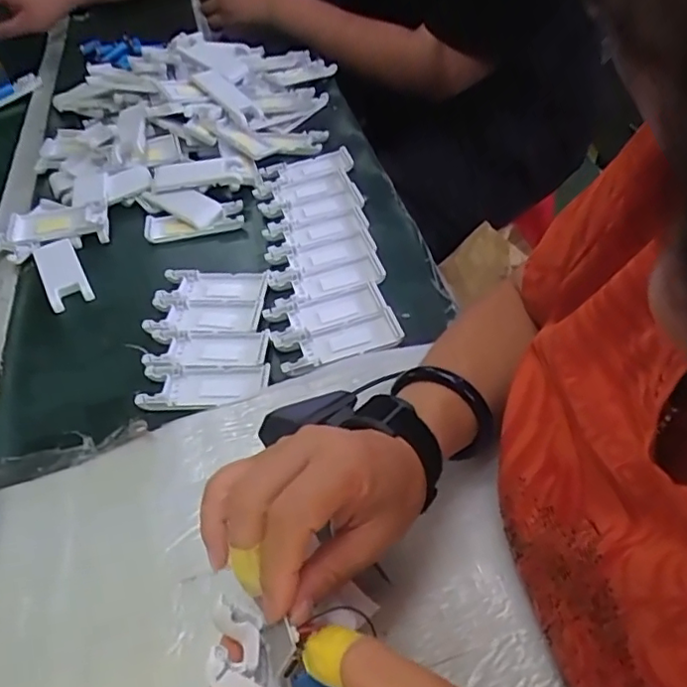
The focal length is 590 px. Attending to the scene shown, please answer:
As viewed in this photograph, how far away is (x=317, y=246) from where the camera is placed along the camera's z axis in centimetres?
58.3

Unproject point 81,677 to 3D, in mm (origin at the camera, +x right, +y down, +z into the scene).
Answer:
(-147, 188, 331)

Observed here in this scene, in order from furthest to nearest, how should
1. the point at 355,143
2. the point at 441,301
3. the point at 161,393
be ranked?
the point at 355,143 > the point at 441,301 > the point at 161,393

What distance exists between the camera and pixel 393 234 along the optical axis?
581 millimetres

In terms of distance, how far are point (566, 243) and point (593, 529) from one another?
0.18 metres

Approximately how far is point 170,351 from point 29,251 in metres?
0.23

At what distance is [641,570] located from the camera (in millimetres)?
237

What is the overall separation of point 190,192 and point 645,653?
1.891ft

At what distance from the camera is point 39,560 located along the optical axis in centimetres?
38.7

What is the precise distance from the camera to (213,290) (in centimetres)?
55.5

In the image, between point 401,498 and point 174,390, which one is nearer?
point 401,498

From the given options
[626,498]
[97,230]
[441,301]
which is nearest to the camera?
[626,498]

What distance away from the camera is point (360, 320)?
51.3 cm

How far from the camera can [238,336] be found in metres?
0.52

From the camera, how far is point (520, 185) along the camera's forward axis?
1056mm

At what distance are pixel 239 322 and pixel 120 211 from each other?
243 millimetres

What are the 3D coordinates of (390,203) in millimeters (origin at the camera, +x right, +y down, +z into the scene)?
(50, -149, 624)

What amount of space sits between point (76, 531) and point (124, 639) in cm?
9.1

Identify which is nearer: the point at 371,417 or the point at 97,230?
the point at 371,417

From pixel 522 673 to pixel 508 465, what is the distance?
4.36 inches

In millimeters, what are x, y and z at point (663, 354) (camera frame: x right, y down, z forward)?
(135, 5, 247)

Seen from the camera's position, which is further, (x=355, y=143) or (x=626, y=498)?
(x=355, y=143)

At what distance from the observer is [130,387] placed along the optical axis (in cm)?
47.8
